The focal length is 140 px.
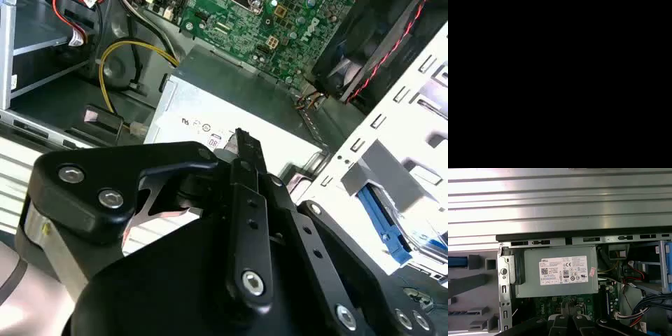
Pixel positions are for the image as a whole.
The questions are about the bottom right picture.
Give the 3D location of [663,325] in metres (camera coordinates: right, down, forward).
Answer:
(0.271, 0.186, 0.359)

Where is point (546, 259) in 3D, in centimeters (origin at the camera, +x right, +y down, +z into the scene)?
(-2.1, 0.9, 22.3)

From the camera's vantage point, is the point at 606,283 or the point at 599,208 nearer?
the point at 606,283

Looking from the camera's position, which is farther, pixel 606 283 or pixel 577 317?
pixel 606 283

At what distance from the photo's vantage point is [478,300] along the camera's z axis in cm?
36.7

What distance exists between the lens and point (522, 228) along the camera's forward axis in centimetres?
38.1

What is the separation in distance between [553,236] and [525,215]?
206mm

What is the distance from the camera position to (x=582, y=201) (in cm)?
38.6

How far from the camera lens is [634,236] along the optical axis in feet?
0.716

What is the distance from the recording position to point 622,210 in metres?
0.387

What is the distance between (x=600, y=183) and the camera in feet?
1.274

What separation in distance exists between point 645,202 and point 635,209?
34 millimetres

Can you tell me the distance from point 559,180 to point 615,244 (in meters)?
0.265

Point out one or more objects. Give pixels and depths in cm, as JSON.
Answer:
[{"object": "green board", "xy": [550, 302], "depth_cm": 36.0}, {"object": "box", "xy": [532, 273], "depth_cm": 22.2}]

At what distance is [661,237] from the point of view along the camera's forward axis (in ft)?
0.722

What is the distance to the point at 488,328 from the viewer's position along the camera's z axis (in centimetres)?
32.8

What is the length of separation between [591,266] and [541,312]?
21.2cm

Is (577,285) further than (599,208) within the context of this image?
No
